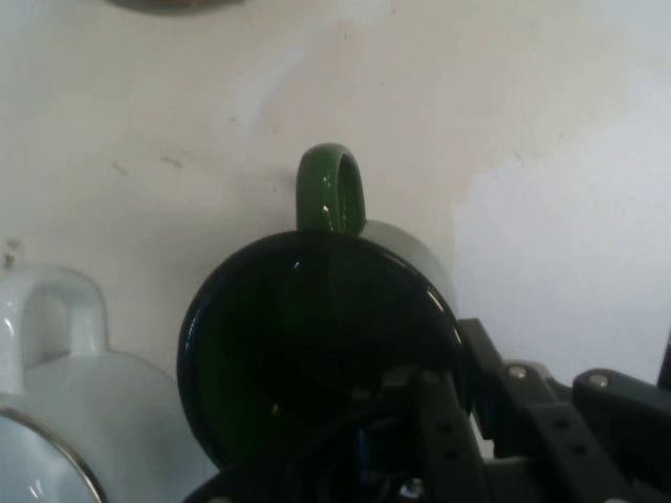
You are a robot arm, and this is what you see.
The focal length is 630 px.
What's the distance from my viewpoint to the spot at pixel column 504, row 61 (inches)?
10.8 in
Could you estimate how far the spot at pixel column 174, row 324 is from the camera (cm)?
30.5 cm
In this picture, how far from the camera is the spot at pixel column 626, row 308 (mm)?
277 mm
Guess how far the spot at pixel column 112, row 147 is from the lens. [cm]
30.2 cm
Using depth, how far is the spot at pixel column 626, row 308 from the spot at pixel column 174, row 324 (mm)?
205 mm
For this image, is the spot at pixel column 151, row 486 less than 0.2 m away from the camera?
no
